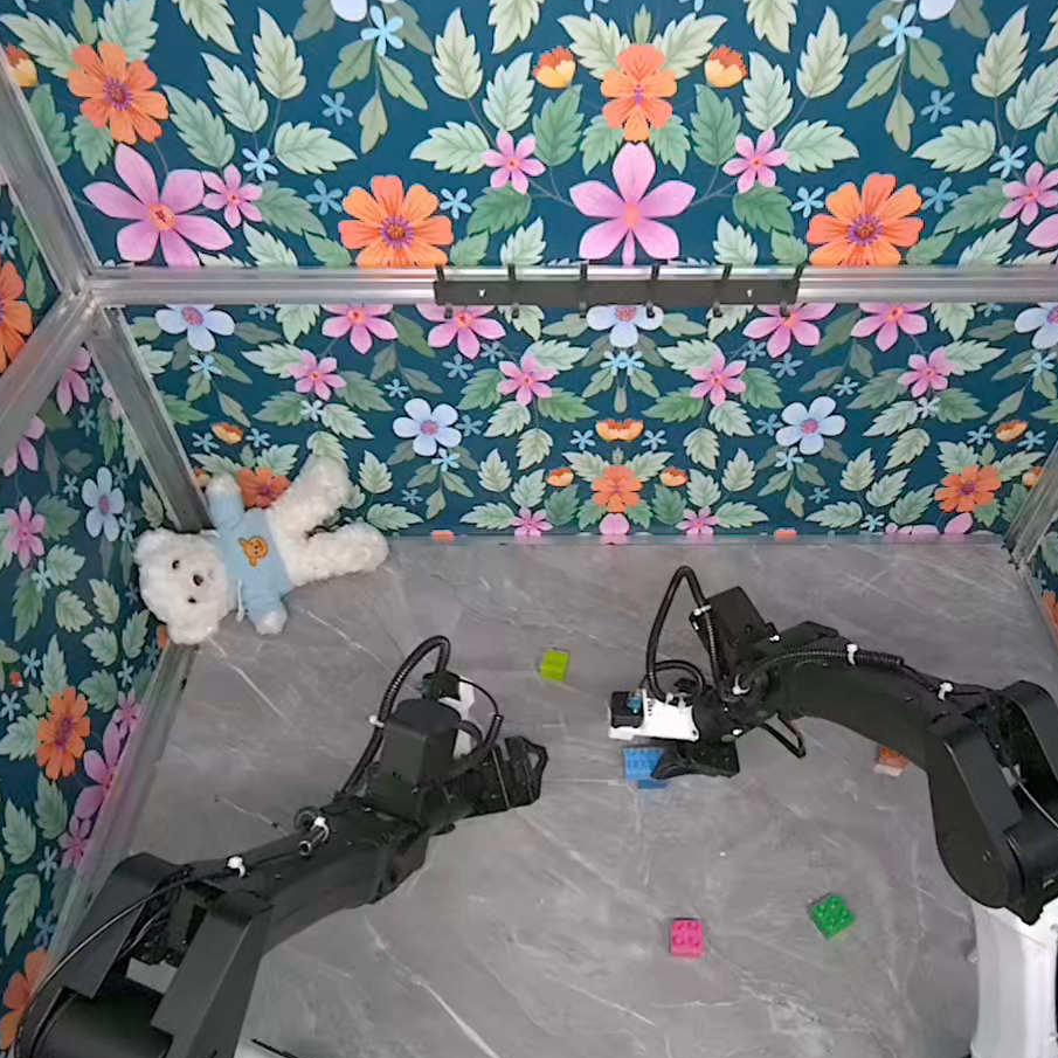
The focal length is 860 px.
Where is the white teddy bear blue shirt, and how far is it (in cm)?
(249, 558), 109.7 cm
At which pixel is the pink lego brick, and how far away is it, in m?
(685, 933), 0.859 m
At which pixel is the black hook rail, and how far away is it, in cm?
(457, 287), 93.0 cm
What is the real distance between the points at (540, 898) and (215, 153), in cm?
82.4
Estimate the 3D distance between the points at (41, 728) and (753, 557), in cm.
90.2
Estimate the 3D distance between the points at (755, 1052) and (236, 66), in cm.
104.2
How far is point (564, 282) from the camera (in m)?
0.934
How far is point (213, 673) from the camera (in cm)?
109.6
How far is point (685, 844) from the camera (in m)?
0.942
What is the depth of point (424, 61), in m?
0.790
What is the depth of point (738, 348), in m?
1.038
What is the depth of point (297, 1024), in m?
0.823
